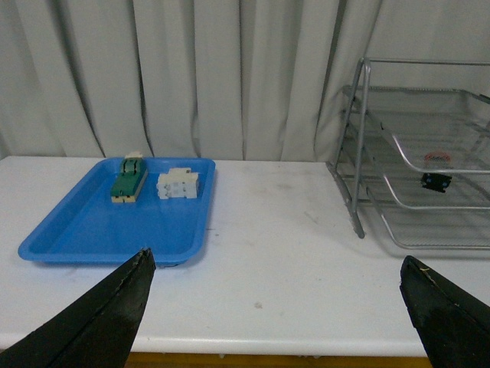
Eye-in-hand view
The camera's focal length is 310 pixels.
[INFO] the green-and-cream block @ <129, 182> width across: 2.2 in
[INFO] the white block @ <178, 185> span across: 3.1 in
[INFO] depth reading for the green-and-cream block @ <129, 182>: 24.0 in
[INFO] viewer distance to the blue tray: 21.6 in
